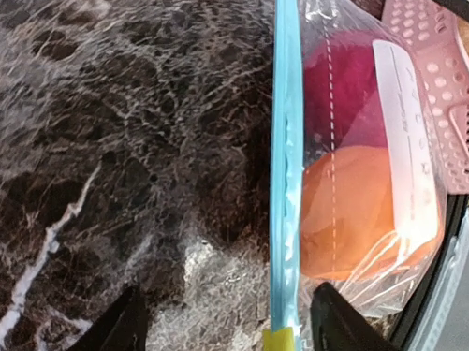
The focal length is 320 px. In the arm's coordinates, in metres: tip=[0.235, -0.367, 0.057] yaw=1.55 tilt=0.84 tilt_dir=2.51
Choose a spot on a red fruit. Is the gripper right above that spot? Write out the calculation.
Red fruit: pixel (352, 99)
Where the gripper would land: (174, 277)
Error right in the image ≈ 0.051 m
Error up in the image ≈ 0.071 m
Image right, in the arm's axes = (cos(yaw), sin(yaw)) = (cos(1.55), sin(1.55)) = (0.021, 1.000)
Image up, in the arm's axes = (-sin(yaw), cos(yaw)) = (-1.000, 0.021)
Move = error right * image right + error up * image up = 0.051 * (0.021, 1.000) + 0.071 * (-1.000, 0.021) = (-0.070, 0.052) m
Goal = tip + move = (0.235, -0.367) + (-0.070, 0.052) = (0.165, -0.315) m
Length of the move = sqrt((-0.070)^2 + 0.052^2) = 0.087 m
Lined up (within 0.02 m)? 0.087 >= 0.02, so no
